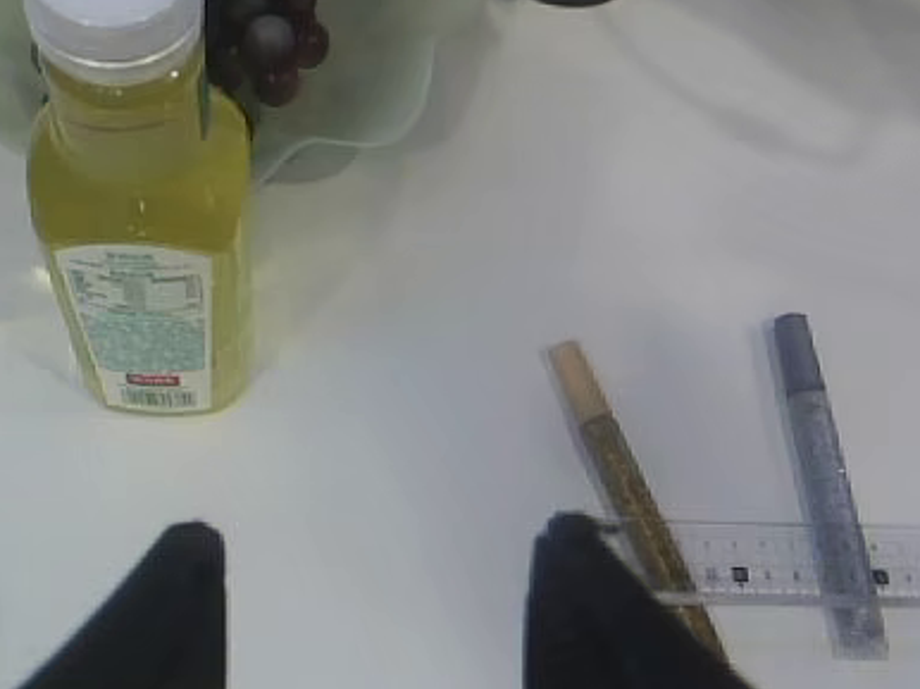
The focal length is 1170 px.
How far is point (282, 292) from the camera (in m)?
0.460
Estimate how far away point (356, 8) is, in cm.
50.7
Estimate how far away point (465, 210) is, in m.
0.484
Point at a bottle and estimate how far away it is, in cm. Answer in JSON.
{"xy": [141, 146], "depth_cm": 29.9}
